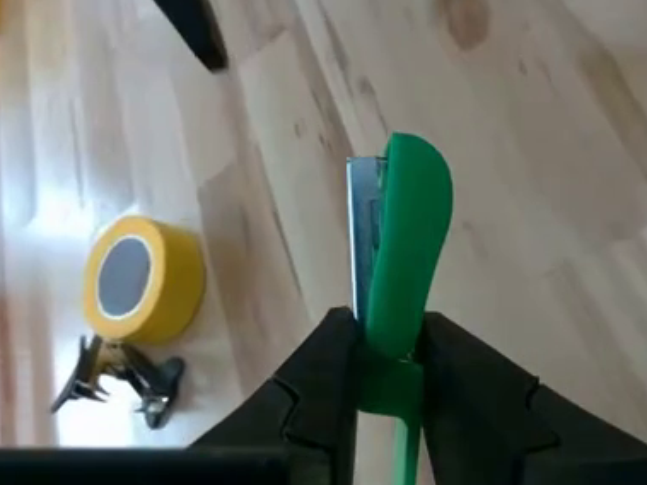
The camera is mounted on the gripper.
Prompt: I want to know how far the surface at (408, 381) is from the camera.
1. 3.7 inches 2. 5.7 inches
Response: 1

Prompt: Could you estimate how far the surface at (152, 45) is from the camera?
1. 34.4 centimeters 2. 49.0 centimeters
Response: 1

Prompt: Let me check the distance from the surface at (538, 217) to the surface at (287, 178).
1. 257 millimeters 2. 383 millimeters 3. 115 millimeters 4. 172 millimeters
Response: 3

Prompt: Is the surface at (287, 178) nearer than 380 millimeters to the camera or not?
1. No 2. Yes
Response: 2

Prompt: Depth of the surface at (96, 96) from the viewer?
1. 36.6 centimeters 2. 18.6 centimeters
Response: 1

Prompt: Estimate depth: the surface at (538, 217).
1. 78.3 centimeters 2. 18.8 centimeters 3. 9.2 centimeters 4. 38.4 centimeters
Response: 2

